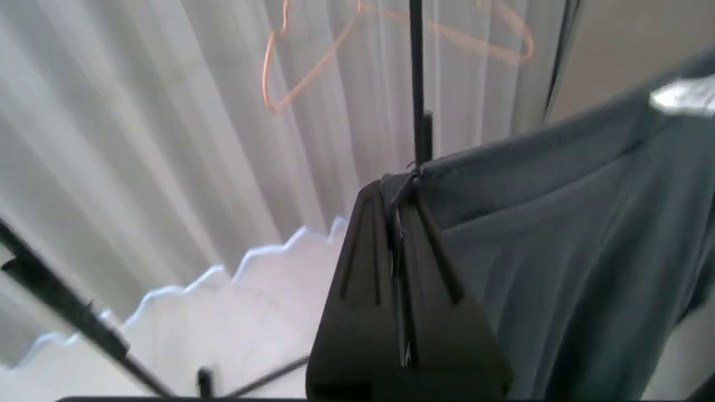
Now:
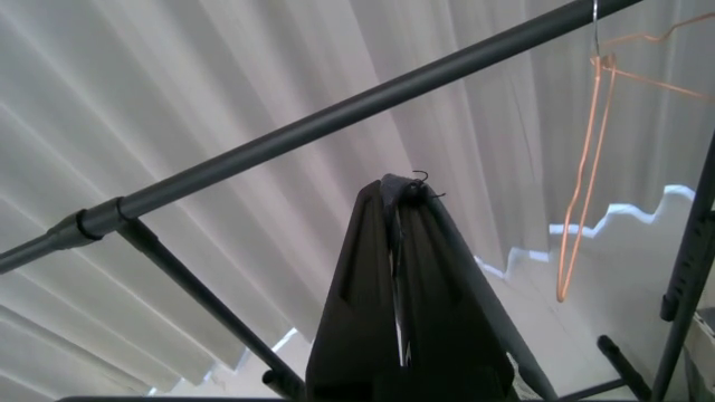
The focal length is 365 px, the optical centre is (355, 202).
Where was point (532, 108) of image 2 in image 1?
[337, 77]
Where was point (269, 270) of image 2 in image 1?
[68, 234]
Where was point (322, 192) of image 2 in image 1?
[133, 142]
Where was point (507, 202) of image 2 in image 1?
[326, 169]
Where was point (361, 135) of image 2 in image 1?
[176, 83]
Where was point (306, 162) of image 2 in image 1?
[113, 104]
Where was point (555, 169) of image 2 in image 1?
[364, 140]
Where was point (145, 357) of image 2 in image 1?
out of view
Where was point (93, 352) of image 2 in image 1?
out of view
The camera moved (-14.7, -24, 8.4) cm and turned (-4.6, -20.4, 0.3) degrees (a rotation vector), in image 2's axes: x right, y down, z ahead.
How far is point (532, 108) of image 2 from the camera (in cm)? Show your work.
In image 1: (337, 77)
Lens distortion: small
With the camera's turn undone = (337, 77) rotated by (4.6, 20.4, -0.3) degrees = (472, 36)
Disparity in y = 36 - 108 = -72 px
Pixels from centre = 36 - 202 = -166 px
Depth = (focal length * move down - pixels from centre * move ahead) / disparity = (365 * (-24) - (-166) * 8.4) / (-72) = (-8760 - (-1394.4)) / (-72) = -7365.6 / (-72) = 102.3 cm
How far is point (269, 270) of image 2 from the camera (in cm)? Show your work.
In image 1: (68, 234)
Lens distortion: small
With the camera's turn undone = (68, 234) rotated by (4.6, 20.4, -0.3) degrees = (239, 202)
Disparity in y = 202 - 270 = -68 px
Pixels from centre = 202 - 202 = 0 px
Depth = (focal length * move down - pixels from centre * move ahead) / disparity = (365 * (-24) - 0 * 8.4) / (-68) = (-8760 - 0) / (-68) = -8760 / (-68) = 128.8 cm
